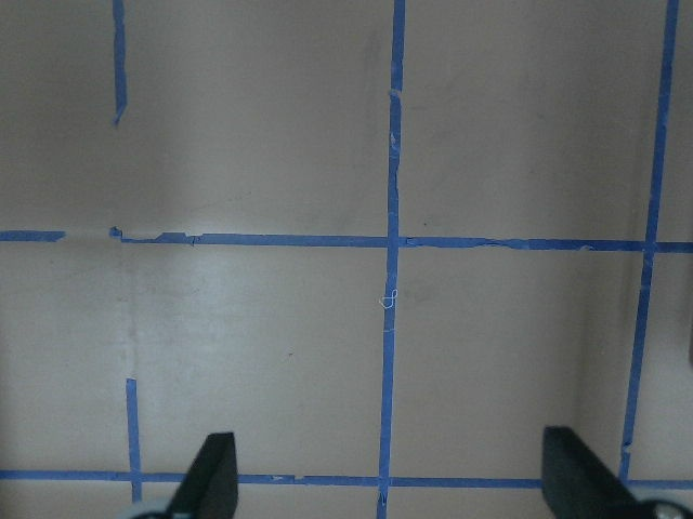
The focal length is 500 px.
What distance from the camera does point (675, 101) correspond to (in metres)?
0.446

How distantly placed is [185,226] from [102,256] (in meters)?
0.083

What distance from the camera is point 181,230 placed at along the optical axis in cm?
46.1

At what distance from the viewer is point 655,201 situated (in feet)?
1.505

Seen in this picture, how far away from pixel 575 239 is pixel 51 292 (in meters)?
0.489

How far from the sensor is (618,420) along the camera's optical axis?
490mm

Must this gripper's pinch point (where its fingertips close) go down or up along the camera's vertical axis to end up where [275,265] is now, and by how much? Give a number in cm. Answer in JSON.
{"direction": "up", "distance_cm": 5.2}

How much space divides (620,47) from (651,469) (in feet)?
1.328

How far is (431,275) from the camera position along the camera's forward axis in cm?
46.8

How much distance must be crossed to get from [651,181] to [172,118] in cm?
43.4

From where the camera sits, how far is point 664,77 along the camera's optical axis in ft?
1.452

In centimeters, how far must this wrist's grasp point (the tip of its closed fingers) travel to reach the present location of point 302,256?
31.6

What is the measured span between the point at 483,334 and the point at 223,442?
0.376 meters

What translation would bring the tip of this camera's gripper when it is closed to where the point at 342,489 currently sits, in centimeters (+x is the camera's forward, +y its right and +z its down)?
(33.9, -1.8, 17.0)

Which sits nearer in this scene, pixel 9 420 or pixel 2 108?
pixel 2 108

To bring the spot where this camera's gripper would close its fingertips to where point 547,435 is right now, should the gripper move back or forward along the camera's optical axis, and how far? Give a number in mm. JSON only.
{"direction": "back", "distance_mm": 18}

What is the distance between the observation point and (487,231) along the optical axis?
1.516 ft

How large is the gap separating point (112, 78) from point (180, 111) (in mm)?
65

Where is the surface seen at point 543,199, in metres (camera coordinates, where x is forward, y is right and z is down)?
(0.458, 0.177, -0.055)

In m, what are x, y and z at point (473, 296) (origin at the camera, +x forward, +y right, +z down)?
(0.471, 0.117, 0.035)

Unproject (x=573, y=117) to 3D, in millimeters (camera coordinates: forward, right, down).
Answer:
(448, 200, -127)

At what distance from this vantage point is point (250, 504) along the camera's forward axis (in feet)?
1.643

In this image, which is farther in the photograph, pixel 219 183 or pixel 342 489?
pixel 342 489

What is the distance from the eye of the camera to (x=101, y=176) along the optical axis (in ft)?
1.490
